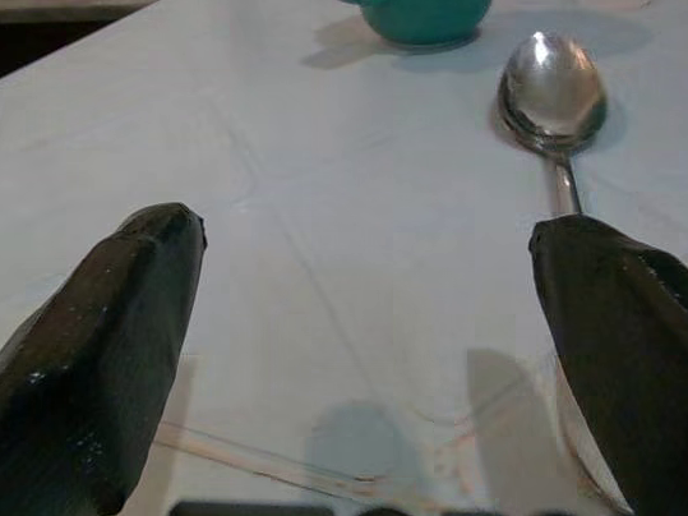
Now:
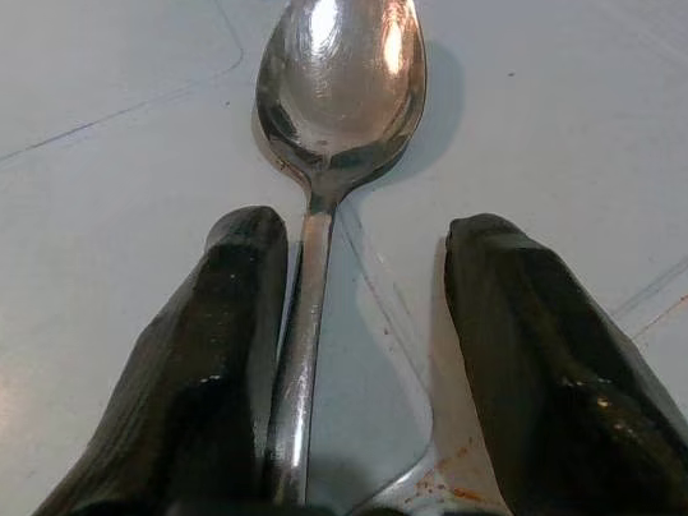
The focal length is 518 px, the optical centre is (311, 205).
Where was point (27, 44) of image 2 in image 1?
[321, 105]
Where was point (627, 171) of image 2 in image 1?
out of view
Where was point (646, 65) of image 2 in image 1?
out of view
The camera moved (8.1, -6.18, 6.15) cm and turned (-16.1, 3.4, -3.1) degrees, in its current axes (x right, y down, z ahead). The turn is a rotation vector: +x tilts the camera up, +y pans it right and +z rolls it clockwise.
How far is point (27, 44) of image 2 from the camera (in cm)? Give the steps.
In image 1: (321, 105)
Lens distortion: small
Corrected for the turn = (321, 105) rotated by (16.1, -3.4, 3.1) degrees = (300, -59)
Parallax in x = 300 - 27 = 273 px
Pixels from centre = 300 - 311 = -11 px
Depth = (focal length * move right - pixels from centre * move ahead) / parallax = (518 * 8.1 - (-11) * 6.15) / 273 = (4195.8 - (-67.65)) / 273 = 4263.45 / 273 = 15.6 cm
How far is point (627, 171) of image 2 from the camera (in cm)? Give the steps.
In image 1: out of view, so can't triangulate
Depth ≈ 12.0 cm
